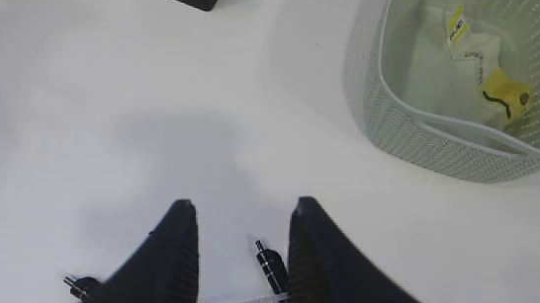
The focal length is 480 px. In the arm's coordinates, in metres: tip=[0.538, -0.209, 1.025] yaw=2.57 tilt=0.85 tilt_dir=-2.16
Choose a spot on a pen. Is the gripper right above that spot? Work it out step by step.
Pen: at (273, 266)
Spot straight below the gripper: (225, 288)
Gap right in the picture: about 0.034 m
Gap up in the picture: about 0.014 m
Picture right, in the arm's axes = (cos(yaw), sin(yaw)) = (cos(2.57), sin(2.57)) = (-0.841, 0.541)
Picture up, in the arm's axes = (-sin(yaw), cos(yaw)) = (-0.541, -0.841)
Move = gap right * picture right + gap up * picture up = 0.034 * (-0.841, 0.541) + 0.014 * (-0.541, -0.841) = (-0.036, 0.007) m
New position = tip + move = (0.538, -0.209) + (-0.036, 0.007) = (0.502, -0.202) m
Length of the move = sqrt((-0.036)^2 + 0.007^2) = 0.037 m
Lined up (within 0.02 m)? 0.037 >= 0.02, so no
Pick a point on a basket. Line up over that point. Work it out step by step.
Basket: at (373, 91)
Spot straight below the gripper: (225, 288)
Gap right in the picture: about 0.108 m
Gap up in the picture: about 0.134 m
Picture right, in the arm's axes = (cos(yaw), sin(yaw)) = (cos(2.57), sin(2.57)) = (-0.841, 0.541)
Picture up, in the arm's axes = (-sin(yaw), cos(yaw)) = (-0.541, -0.841)
Move = gap right * picture right + gap up * picture up = 0.108 * (-0.841, 0.541) + 0.134 * (-0.541, -0.841) = (-0.163, -0.054) m
New position = tip + move = (0.538, -0.209) + (-0.163, -0.054) = (0.375, -0.263) m
Length of the move = sqrt((-0.163)^2 + (-0.054)^2) = 0.172 m
Already lined up (within 0.02 m)? 0.172 >= 0.02, so no
